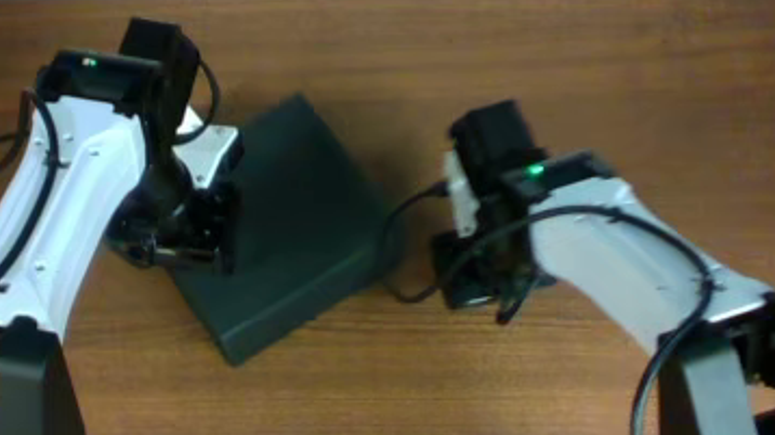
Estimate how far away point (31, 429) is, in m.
0.50
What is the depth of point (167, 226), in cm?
75.9
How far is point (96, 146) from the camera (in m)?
0.59
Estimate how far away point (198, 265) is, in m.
0.79
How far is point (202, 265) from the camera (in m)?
0.79
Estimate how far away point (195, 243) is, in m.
0.78
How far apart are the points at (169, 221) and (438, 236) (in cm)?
24.1
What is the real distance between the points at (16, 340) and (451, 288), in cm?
44.6
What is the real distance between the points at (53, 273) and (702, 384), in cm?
34.0
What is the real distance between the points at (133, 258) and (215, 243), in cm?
8.6
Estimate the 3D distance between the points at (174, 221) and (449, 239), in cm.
24.7
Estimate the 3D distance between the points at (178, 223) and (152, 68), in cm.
16.0
